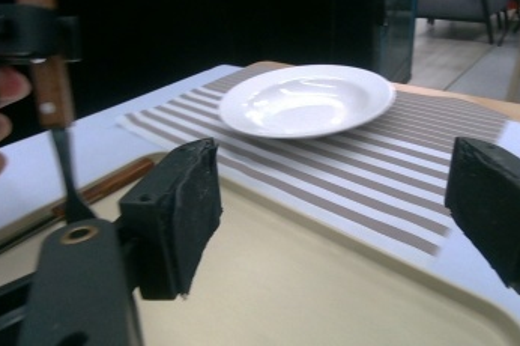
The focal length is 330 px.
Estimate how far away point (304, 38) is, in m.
1.367
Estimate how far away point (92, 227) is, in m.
0.066
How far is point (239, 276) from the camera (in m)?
0.230
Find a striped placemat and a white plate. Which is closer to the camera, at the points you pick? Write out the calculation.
Striped placemat: at (361, 176), depth ≈ 31.5 cm
White plate: at (310, 101), depth ≈ 45.0 cm
Compare the depths: 31.5 < 45.0
Closer: striped placemat
